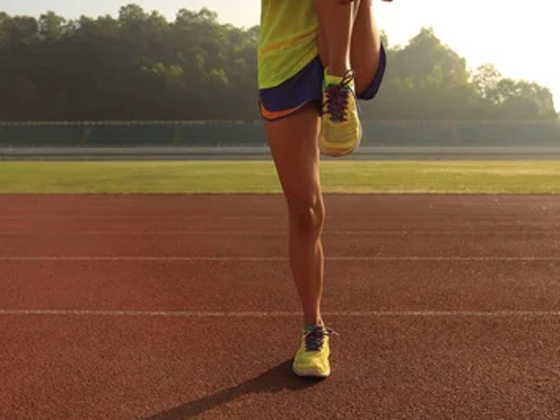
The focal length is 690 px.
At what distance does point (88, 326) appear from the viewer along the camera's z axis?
4.15 metres

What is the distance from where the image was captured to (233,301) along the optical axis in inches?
191

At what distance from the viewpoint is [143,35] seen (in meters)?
80.1

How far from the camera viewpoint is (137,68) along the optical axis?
2867 inches

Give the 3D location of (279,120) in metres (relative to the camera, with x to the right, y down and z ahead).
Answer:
(0.00, -0.40, 3.05)

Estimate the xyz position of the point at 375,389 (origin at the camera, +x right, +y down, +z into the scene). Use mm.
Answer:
(413, 779, 2989)

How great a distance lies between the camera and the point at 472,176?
21.8 meters

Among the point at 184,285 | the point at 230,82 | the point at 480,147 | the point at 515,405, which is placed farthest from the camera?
the point at 230,82

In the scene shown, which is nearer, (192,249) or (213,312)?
(213,312)

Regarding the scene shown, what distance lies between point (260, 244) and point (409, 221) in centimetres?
291

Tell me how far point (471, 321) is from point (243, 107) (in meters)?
64.6

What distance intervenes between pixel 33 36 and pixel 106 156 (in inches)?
1700

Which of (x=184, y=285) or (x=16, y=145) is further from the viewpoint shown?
(x=16, y=145)

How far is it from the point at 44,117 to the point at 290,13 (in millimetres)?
75007

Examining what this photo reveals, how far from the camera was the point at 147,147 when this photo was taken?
153 feet

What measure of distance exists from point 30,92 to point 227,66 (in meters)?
21.1

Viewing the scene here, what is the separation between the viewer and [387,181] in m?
19.2

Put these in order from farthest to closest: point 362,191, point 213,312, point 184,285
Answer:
point 362,191
point 184,285
point 213,312

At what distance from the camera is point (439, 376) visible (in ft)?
10.4

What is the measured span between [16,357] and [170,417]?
1220 mm

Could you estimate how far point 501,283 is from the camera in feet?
17.5

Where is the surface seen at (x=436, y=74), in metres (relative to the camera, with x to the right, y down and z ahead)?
(16.78, -14.50, 73.94)
